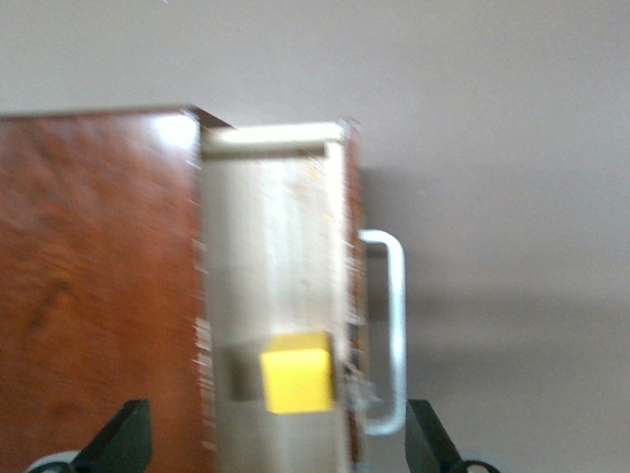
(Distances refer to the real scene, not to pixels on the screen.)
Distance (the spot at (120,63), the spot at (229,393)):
0.379 m
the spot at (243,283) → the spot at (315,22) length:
0.292 m
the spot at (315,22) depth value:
0.464 m
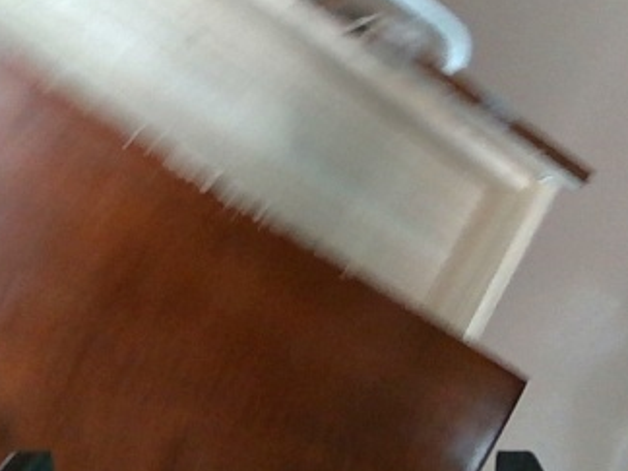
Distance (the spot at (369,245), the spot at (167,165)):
0.151 m
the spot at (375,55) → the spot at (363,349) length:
0.134 m
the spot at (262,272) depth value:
0.310 m
